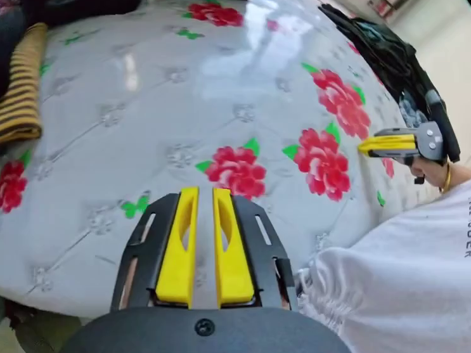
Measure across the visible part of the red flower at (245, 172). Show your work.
True size ≈ 8.8 cm
Edges: (212, 160), (264, 179)
Size in pixels = √((264 − 212)² + (179 − 160)²) = 55 px
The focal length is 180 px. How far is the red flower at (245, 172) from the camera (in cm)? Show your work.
Distance = focal length × true size / size in pixels = 180 × 8.8 / 55 = 28.8 cm
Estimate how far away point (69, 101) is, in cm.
24.0
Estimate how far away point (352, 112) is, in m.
0.373
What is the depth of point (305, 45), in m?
0.408
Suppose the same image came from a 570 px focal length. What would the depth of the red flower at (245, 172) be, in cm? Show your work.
Distance = focal length × true size / size in pixels = 570 × 8.8 / 55 = 91.2 cm
